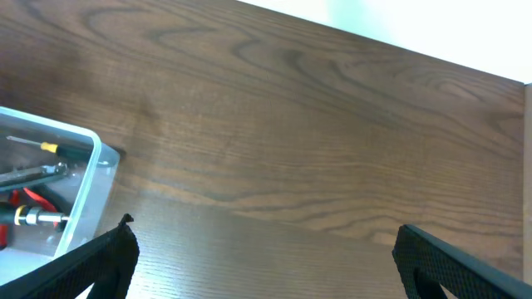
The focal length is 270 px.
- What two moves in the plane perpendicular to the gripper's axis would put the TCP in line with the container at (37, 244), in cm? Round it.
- You'd move 31cm left and 20cm down.
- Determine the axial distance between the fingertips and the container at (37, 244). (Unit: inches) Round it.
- It's 8in.
